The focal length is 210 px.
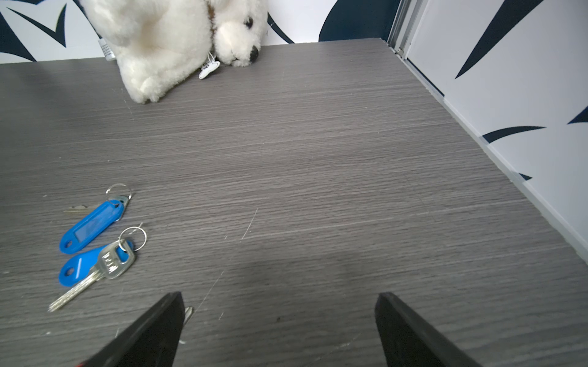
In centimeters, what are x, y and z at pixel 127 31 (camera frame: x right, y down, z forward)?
(-15.9, -14.6, 20.8)

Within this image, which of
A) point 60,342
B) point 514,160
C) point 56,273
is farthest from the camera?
point 514,160

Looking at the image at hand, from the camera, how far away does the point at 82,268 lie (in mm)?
150

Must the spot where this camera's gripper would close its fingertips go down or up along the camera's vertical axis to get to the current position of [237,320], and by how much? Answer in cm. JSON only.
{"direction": "down", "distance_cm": 3.0}

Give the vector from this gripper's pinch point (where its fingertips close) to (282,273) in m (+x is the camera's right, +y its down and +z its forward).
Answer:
(-0.002, 0.008, 0.052)

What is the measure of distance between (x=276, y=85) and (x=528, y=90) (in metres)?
0.294

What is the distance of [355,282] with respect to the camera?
0.468 ft

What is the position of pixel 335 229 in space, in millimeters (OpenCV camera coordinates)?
(41, 34, 166)

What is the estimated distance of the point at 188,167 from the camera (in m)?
0.206

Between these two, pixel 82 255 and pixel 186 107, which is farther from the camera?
pixel 186 107

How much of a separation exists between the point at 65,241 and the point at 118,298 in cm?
7.0

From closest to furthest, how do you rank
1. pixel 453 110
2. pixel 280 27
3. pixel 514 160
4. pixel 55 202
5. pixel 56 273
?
1. pixel 56 273
2. pixel 55 202
3. pixel 514 160
4. pixel 453 110
5. pixel 280 27

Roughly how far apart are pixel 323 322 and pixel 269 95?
0.249 m

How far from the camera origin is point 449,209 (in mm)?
178

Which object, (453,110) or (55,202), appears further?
(453,110)

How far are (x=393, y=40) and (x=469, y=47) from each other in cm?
14.7

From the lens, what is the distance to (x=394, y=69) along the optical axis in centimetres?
33.3

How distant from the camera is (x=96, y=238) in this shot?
0.543 ft

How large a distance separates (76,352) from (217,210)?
4.47 inches

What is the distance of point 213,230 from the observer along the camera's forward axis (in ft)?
0.546

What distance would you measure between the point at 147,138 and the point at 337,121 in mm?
220

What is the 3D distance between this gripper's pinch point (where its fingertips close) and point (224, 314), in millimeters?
61

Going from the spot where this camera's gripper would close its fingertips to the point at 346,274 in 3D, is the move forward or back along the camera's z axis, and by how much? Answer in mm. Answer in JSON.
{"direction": "forward", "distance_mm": 51}

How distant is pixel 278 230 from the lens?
0.166m

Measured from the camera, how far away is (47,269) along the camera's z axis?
6.01 inches

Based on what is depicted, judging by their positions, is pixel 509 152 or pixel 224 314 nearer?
pixel 224 314

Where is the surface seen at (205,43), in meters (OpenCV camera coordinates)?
(-0.108, -0.181, 0.283)
